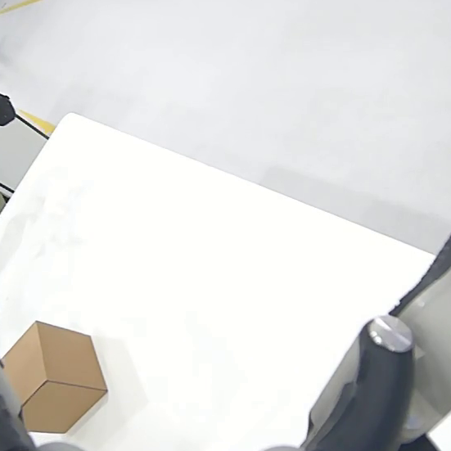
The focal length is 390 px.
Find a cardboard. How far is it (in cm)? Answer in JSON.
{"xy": [51, 368], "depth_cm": 40.2}
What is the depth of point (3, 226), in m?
0.77
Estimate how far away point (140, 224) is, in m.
0.52
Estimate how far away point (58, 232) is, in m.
0.63
